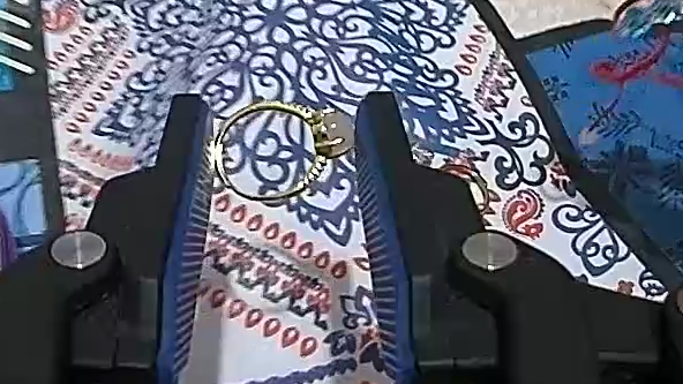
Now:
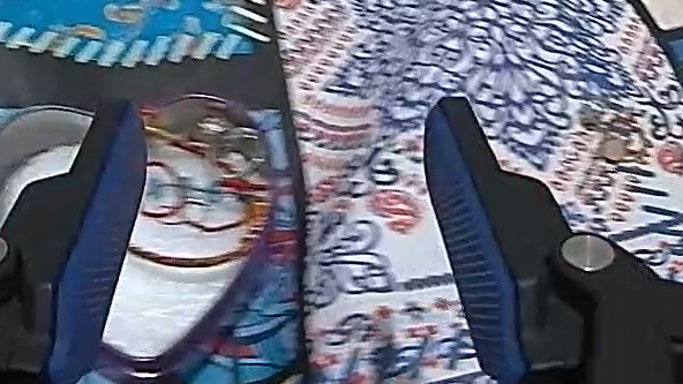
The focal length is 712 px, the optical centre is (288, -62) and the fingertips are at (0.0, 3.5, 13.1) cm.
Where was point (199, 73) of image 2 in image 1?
out of view
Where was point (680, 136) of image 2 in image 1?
[536, 182]
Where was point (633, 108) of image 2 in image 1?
[472, 151]
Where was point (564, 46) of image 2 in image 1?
[379, 73]
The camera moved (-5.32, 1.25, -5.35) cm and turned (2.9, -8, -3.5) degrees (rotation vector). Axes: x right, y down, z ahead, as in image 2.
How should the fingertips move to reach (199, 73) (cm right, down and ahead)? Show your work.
In image 1: out of view, so can't triangulate
Depth ≈ 29.1 cm
Right of the camera = (x - centre x) · depth / focal length = (199 - 288) · 29.1 / 712 = -3.6 cm
Down from the camera = (y - centre y) · depth / focal length = (73 - (-62)) · 29.1 / 712 = 5.5 cm
From the fingertips = (right, down, depth) - fingertips = (-3.6, 5.5, 29.1) - (0.0, 3.5, 13.1) = (-3.6, 2.0, 16.0) cm
Would closing now pinch that exact spot? no
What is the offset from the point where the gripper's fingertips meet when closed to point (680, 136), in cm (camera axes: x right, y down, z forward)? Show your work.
In image 1: (536, 182)
Lens distortion: too large to triangulate
Depth ≈ 23.4 cm
Right of the camera ≈ 14.9 cm
Down from the camera ≈ 7.5 cm
From the fingertips = (right, down, depth) - fingertips = (14.9, 7.5, 23.4) - (0.0, 3.5, 13.1) = (14.9, 4.0, 10.3) cm
Would closing now pinch that exact spot? no
